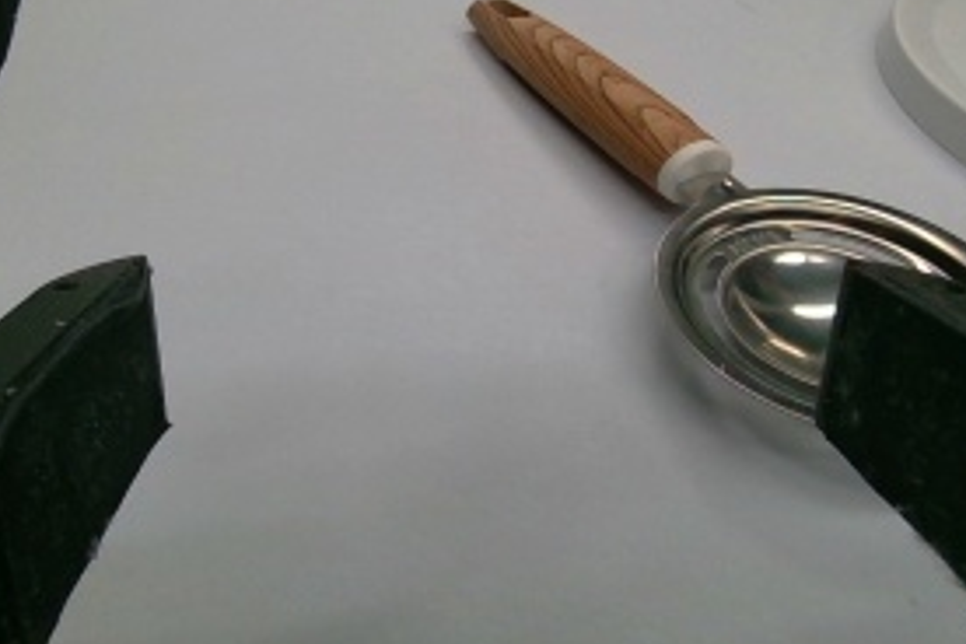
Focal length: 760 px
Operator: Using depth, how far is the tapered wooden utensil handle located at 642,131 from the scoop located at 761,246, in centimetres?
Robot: 4.4 cm
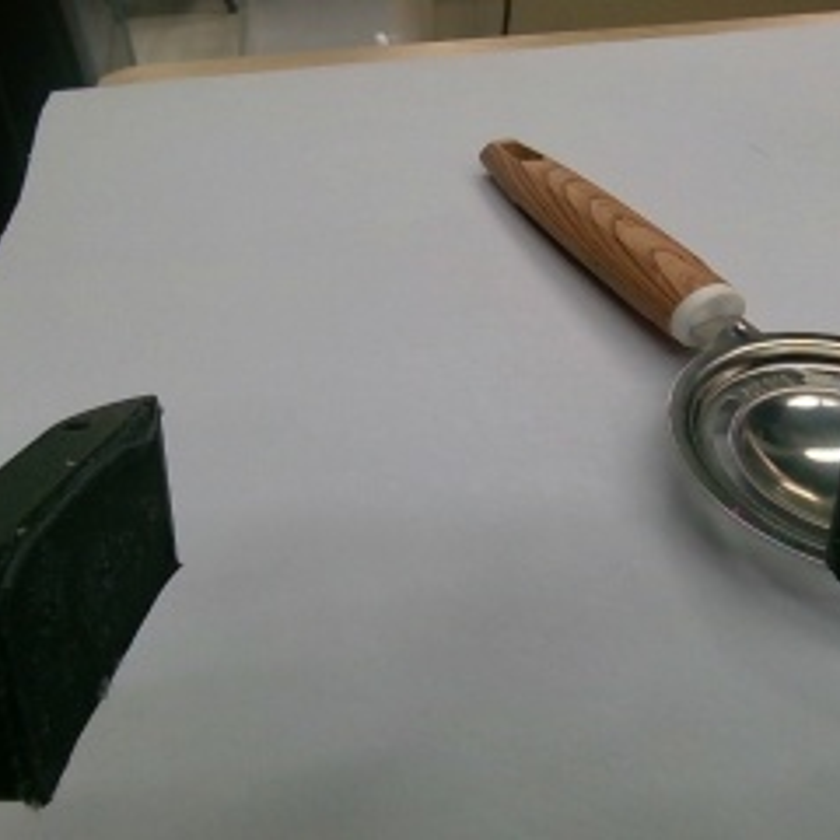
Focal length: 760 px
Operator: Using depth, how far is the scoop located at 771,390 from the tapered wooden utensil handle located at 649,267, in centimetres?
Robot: 4.7 cm
